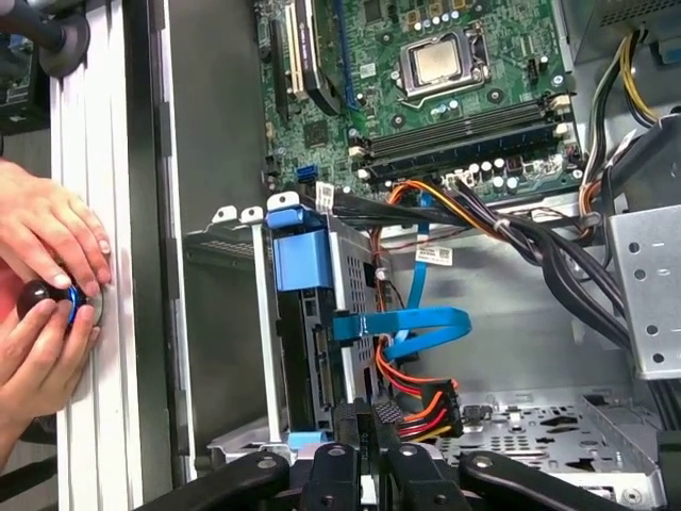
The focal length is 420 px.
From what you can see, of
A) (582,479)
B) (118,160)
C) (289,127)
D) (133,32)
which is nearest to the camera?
(582,479)

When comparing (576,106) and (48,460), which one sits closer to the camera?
(576,106)

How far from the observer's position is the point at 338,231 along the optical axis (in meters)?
0.229

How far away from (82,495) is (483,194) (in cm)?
48.9

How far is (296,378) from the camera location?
0.204 metres

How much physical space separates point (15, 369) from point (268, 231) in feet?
1.129

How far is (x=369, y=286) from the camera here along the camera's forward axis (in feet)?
0.873

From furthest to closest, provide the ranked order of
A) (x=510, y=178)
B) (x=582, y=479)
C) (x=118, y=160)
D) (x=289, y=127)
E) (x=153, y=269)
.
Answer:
(x=118, y=160) > (x=289, y=127) > (x=510, y=178) > (x=153, y=269) > (x=582, y=479)

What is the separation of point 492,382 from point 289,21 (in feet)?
1.165

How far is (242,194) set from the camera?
0.322 m

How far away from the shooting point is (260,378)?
0.309 m

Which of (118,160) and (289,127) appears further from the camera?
(118,160)

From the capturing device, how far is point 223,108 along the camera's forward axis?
0.318m

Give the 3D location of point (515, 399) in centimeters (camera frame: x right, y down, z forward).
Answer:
(12.9, 10.1, 30.6)

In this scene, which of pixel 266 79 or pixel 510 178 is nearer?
pixel 510 178

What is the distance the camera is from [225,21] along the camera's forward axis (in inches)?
13.44

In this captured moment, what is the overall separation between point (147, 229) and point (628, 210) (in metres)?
0.262

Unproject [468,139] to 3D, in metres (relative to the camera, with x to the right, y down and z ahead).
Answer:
(0.100, -0.094, 0.324)

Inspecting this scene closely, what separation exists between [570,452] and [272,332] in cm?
15.6

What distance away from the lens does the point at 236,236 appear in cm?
24.1

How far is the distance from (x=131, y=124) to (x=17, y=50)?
5.944 feet

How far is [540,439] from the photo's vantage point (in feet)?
0.742

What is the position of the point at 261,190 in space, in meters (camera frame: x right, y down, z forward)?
(-0.066, -0.061, 0.357)
